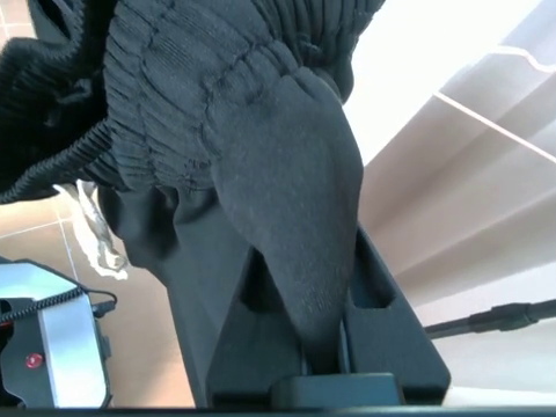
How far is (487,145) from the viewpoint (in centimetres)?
72.7

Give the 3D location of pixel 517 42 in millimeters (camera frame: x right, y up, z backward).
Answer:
(386, 269, -598)

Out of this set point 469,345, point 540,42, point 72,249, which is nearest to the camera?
point 540,42

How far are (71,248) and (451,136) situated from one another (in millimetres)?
1052

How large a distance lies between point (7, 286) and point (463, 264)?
1.004 m

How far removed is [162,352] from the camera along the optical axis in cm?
104.2

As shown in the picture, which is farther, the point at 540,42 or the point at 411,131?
the point at 411,131

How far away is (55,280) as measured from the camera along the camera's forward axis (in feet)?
2.671

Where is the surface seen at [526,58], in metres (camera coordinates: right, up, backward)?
(0.410, 0.248, -0.611)

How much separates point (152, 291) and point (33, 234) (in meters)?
0.380

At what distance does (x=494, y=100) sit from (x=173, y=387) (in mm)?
1029

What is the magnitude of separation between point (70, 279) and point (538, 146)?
95.5 cm

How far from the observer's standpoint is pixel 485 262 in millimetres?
773

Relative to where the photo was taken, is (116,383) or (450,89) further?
(116,383)

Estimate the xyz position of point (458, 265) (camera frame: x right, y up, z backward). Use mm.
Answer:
(413, -131, -855)

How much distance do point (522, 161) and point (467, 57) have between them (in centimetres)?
20.9

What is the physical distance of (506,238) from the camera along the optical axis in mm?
742

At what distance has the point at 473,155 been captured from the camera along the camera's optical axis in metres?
0.758

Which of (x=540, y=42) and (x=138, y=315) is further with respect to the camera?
(x=138, y=315)

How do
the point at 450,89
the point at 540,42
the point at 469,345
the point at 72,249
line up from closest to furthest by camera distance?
the point at 540,42
the point at 450,89
the point at 469,345
the point at 72,249

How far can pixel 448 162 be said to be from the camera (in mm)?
842

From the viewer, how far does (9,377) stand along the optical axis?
0.728 meters

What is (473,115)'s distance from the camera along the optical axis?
0.732 meters
